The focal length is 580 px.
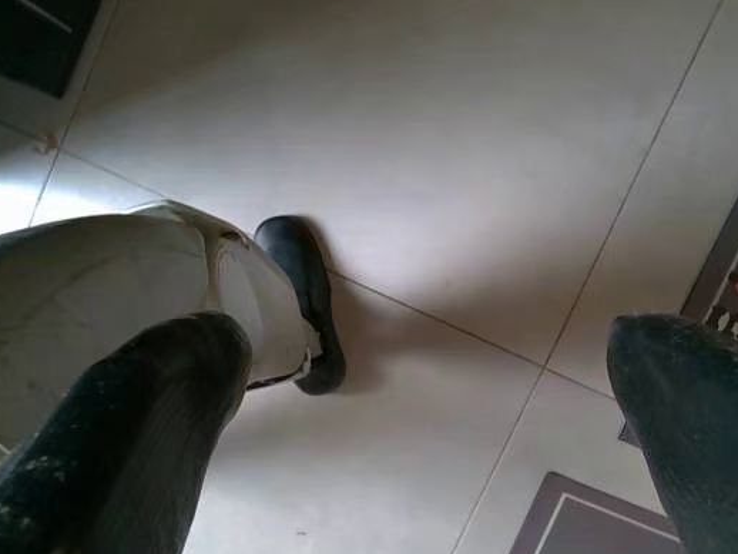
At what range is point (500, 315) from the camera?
610 mm

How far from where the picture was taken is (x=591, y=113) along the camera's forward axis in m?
0.586

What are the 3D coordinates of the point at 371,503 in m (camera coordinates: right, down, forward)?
(0.003, 0.257, 0.645)

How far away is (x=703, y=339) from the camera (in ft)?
0.249

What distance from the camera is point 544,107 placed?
1.932 feet

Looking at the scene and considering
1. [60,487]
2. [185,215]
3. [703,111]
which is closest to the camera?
[60,487]

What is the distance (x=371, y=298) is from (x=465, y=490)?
0.789 ft

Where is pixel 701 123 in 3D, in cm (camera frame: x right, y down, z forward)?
(34.5, -16.0, 57.8)

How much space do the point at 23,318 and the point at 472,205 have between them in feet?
1.654

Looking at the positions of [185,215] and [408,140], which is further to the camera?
[408,140]

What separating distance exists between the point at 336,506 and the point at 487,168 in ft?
1.349

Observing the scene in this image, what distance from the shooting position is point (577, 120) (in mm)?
587

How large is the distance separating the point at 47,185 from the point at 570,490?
65.5cm

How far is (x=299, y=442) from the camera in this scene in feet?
2.098

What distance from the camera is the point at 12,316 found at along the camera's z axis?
0.471ft

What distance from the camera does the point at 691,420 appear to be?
7.3 cm

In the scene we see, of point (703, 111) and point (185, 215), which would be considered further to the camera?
point (703, 111)

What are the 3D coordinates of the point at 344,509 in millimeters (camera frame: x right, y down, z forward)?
(-28, 265, 649)

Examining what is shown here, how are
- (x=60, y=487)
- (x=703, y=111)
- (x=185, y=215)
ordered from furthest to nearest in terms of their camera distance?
(x=703, y=111) > (x=185, y=215) > (x=60, y=487)

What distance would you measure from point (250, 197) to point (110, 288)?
0.462 meters

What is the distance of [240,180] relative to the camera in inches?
24.59

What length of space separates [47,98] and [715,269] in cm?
72.4

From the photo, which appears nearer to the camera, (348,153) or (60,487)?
(60,487)
